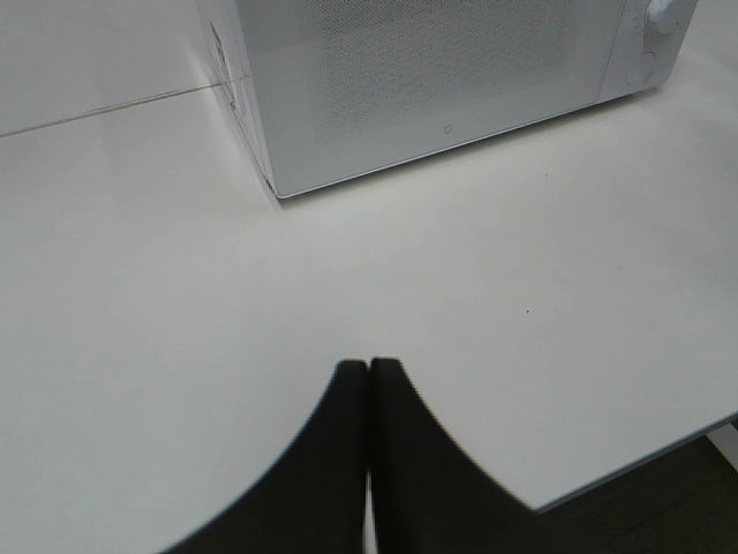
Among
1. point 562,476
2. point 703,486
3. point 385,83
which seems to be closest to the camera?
point 562,476

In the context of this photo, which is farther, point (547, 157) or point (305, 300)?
point (547, 157)

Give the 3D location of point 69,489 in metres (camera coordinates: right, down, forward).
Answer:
(-0.183, 0.147, 0.355)

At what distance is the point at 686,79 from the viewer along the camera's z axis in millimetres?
634

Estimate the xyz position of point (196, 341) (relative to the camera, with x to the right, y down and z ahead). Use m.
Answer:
(-0.127, 0.066, 0.426)

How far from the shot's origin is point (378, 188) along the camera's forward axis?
0.53 metres

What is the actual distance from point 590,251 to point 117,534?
15.47 inches

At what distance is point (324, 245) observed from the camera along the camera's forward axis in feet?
1.60

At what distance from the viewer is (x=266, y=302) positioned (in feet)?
1.47

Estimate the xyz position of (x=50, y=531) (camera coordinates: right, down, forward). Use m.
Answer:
(-0.187, 0.165, 0.338)

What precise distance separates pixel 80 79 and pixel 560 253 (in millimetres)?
569

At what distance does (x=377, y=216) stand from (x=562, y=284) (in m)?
0.17

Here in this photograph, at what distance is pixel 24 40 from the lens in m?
0.68

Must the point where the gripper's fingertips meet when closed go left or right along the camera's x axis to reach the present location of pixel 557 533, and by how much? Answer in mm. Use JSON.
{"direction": "right", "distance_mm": 21}

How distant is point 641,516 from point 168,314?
1024mm

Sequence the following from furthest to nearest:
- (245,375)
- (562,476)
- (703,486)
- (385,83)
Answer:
(703,486) → (385,83) → (245,375) → (562,476)

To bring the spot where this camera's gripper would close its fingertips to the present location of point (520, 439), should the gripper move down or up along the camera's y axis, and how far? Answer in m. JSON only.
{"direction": "down", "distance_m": 0.088}

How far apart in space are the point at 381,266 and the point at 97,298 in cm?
22.8

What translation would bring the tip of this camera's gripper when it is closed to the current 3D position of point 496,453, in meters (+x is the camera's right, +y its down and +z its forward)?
(0.082, 0.095, 0.239)

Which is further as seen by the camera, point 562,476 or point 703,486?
point 703,486

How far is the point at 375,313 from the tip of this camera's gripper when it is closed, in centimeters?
31.6

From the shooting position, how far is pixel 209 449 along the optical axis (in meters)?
0.37

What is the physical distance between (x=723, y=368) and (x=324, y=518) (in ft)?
1.37

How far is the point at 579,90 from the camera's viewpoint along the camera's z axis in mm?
558

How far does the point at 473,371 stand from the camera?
0.40 metres

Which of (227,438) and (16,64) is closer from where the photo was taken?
(227,438)

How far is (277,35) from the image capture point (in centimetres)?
39.1
